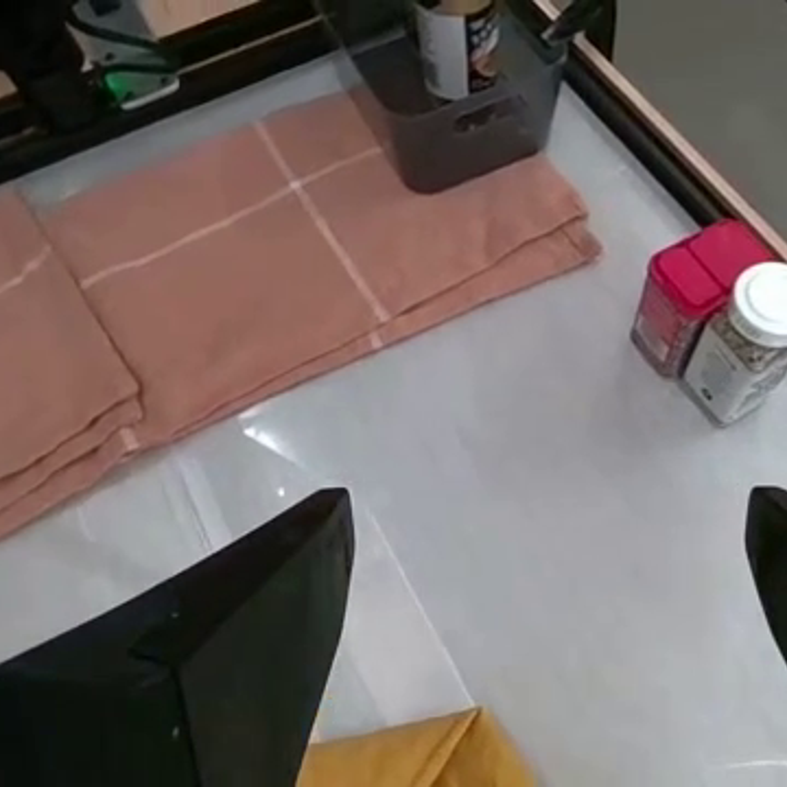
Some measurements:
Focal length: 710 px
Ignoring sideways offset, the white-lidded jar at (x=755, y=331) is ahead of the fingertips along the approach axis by 25.5 centimetres.
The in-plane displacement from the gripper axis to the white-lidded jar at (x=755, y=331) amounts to 12.4 centimetres right and 4.0 centimetres down.
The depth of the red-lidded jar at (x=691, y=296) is 39.5 centimetres.
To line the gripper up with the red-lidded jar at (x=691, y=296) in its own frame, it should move 10.1 centimetres right and 3.1 centimetres down.
